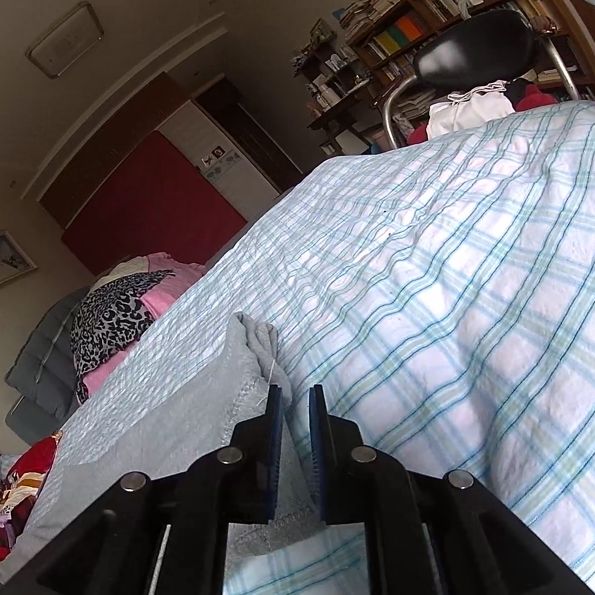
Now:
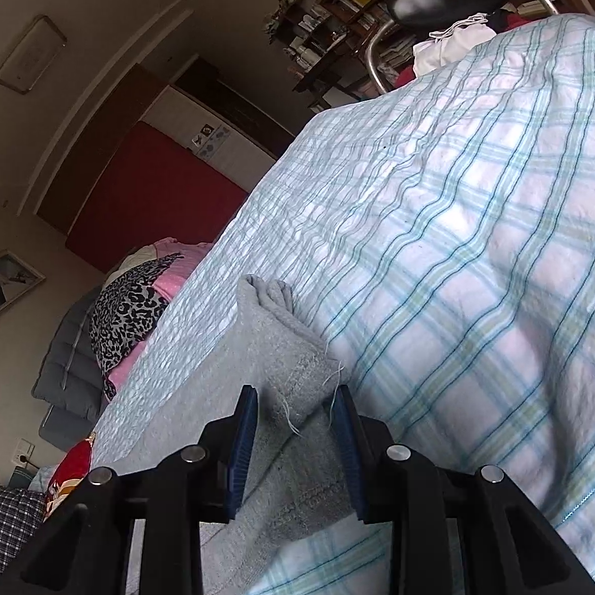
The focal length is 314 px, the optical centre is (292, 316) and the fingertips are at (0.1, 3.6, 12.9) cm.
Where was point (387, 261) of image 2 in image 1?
[368, 327]
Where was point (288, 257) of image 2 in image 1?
[279, 300]
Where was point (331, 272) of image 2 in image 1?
[317, 326]
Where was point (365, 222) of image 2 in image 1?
[354, 285]
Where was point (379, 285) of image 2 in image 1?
[357, 347]
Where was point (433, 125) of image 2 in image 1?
[432, 198]
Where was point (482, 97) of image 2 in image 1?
[481, 181]
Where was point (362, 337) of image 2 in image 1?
[336, 392]
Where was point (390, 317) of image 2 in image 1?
[363, 378]
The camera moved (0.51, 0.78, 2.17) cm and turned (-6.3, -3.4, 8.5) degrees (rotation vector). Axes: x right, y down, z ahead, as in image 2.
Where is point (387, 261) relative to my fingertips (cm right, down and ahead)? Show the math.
Same point in image 1: (368, 327)
Lens distortion: too large to triangulate
Depth ≈ 16.0 cm
Right of the camera ≈ 5.1 cm
Down from the camera ≈ -2.9 cm
From the fingertips = (right, down, depth) - fingertips = (5.1, -2.9, 16.0) - (0.1, 3.6, 12.9) = (5.0, -6.5, 3.1) cm
Would the fingertips close on that exact spot? no
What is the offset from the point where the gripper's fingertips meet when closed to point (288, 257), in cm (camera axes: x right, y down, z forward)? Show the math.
Same point in image 1: (279, 300)
Lens distortion: small
With the camera's turn undone = (279, 300) rotated by (6.3, 3.4, -8.5) degrees = (293, 266)
Shift in y = 266 - 257 = 9 px, too small to triangulate
Depth ≈ 35.2 cm
Right of the camera = (x - centre x) × depth / focal length = (288 - 292) × 35.2 / 314 = -0.4 cm
Down from the camera = (y - centre y) × depth / focal length = (257 - 316) × 35.2 / 314 = -6.6 cm
From the fingertips = (right, down, depth) - fingertips = (-0.4, -6.6, 35.2) - (0.1, 3.6, 12.9) = (-0.5, -10.2, 22.3) cm
Would the fingertips close on that exact spot? no
